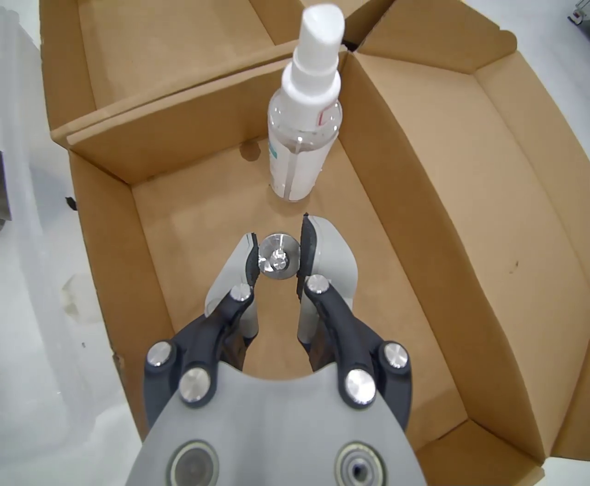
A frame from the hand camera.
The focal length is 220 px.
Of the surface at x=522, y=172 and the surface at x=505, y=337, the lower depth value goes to the surface at x=505, y=337.
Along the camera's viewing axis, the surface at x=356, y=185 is 0.210 metres out.
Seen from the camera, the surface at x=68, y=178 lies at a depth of 0.208 metres.
